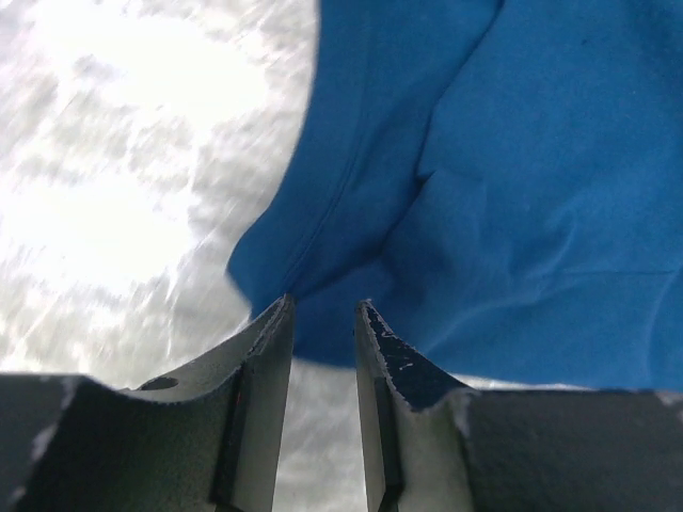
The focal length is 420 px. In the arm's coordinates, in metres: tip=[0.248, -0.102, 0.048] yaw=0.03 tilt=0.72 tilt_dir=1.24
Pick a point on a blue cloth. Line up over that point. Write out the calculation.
Blue cloth: pixel (482, 184)
Going straight down, the gripper lands at: (303, 283)
Error right in the picture ≈ 0.074 m
Error up in the picture ≈ 0.043 m
Picture right, in the arm's axes = (cos(yaw), sin(yaw)) = (cos(0.03), sin(0.03)) = (1.000, 0.030)
Picture up, in the arm's axes = (-sin(yaw), cos(yaw)) = (-0.030, 1.000)
Move = error right · picture right + error up · picture up = 0.074 · (1.000, 0.030) + 0.043 · (-0.030, 1.000) = (0.073, 0.045) m
Goal = tip + move = (0.248, -0.102) + (0.073, 0.045) = (0.321, -0.057) m
Length of the move = √(0.073² + 0.045²) = 0.086 m
Already lined up (within 0.02 m)? 0.086 ≥ 0.02, so no
